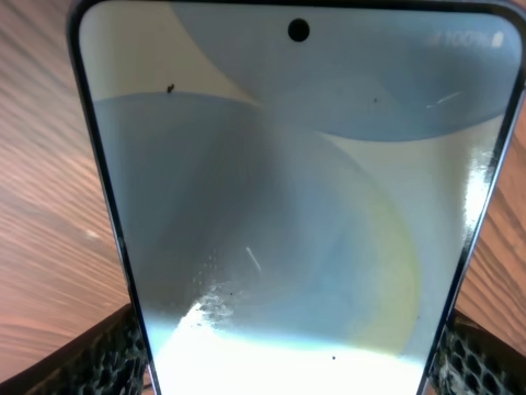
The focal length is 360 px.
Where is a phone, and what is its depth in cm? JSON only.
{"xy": [301, 121], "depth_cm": 6.3}
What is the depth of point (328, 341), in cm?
8.6
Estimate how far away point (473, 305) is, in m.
0.260
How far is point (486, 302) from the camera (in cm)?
25.9
